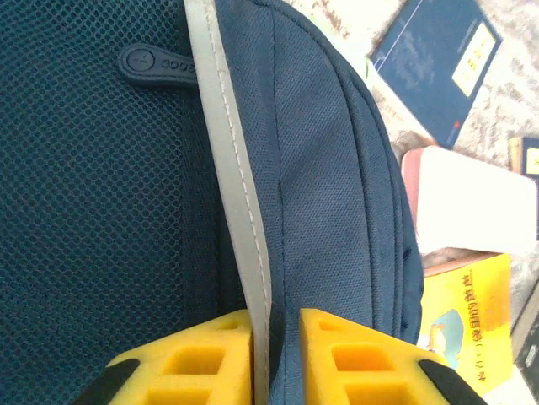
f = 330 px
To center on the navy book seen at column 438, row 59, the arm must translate right.
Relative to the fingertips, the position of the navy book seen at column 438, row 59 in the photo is higher.
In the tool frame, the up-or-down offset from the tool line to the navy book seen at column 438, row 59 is 55 mm up.
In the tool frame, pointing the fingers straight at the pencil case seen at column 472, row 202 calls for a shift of 198 mm to the right and 72 mm down.
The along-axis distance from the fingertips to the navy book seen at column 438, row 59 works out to 303 mm.
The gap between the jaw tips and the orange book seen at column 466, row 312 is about 322 mm.
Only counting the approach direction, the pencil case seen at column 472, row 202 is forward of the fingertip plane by 227 mm.
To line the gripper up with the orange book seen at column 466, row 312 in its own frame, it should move 198 mm to the right and 175 mm down.
